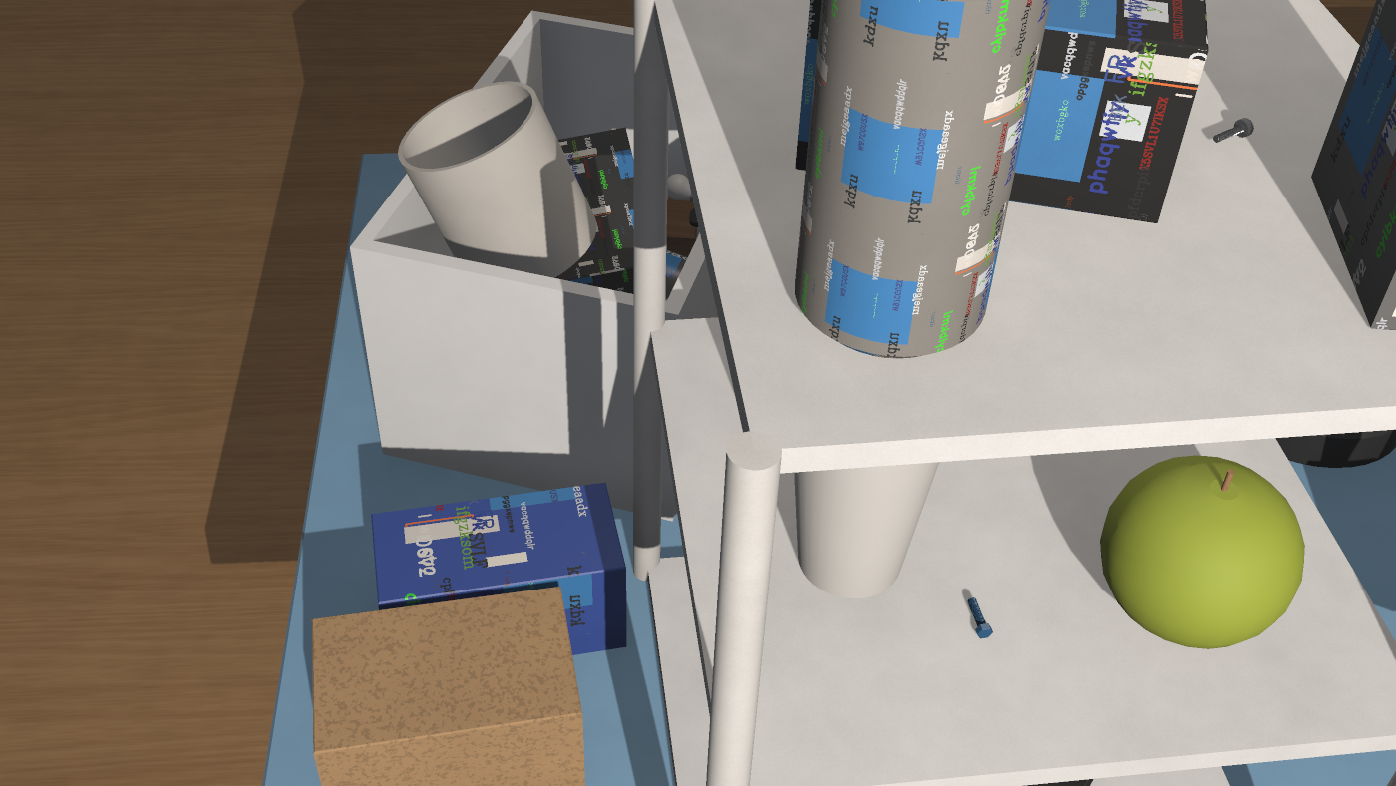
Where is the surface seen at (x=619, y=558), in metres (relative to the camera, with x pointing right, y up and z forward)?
(-0.044, -0.092, 0.826)

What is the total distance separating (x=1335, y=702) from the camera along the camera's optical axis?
0.612m

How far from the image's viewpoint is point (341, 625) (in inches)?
30.81

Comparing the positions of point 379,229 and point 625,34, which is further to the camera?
point 625,34

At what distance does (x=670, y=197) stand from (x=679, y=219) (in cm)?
1.8

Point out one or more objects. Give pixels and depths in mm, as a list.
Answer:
- box (449, 694): 752 mm
- mug (502, 186): 871 mm

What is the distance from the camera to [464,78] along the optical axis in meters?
2.867

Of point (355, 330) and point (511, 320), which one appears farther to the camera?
point (355, 330)

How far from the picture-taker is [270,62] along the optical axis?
2889mm

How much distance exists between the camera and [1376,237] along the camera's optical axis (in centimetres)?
49.4

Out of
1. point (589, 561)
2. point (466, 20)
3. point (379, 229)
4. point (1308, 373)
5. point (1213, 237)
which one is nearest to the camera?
point (1308, 373)

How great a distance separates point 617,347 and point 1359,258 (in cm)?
44.6

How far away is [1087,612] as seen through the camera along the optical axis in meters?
0.644

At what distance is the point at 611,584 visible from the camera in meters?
0.828

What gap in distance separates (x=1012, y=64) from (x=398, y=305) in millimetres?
552

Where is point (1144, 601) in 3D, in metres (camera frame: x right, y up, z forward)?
(0.181, -0.085, 0.602)

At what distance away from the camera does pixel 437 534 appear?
835mm

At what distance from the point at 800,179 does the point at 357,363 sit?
0.573m
